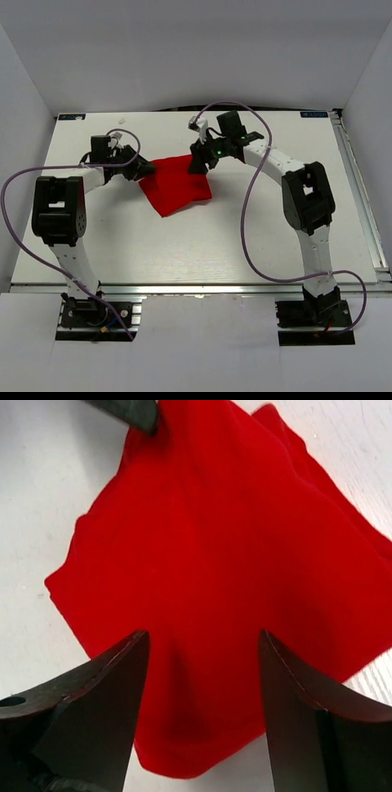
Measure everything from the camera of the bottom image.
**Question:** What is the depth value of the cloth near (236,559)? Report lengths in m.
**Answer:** 0.190 m.

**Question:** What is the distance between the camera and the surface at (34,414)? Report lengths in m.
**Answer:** 0.316 m.

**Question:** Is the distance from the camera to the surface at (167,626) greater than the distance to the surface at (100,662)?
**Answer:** Yes.

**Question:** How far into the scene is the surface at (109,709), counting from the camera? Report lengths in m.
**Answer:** 0.096 m.

